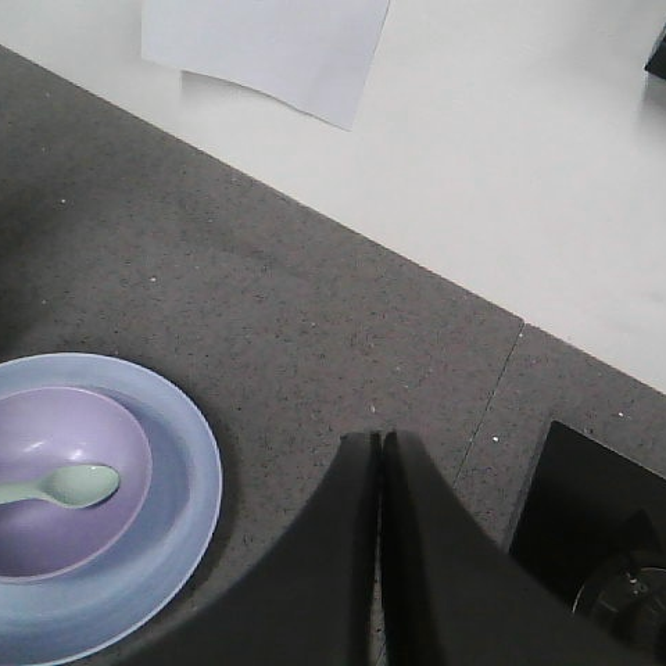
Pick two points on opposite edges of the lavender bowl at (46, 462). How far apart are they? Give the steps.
Actual size ≈ 13.2 cm
Endpoints: (46, 387), (46, 577)
Size in the image = 577 - 387 = 190 px
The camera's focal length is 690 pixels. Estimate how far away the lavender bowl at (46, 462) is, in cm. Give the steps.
Distance = focal length × actual size / size in the image = 690 × 13.2 / 190 = 47.9 cm
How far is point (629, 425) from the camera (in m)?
0.668
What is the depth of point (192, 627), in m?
0.063
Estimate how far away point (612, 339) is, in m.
0.701
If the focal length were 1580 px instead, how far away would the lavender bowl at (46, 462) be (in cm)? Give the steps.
Distance = focal length × actual size / size in the image = 1580 × 13.2 / 190 = 109.8 cm
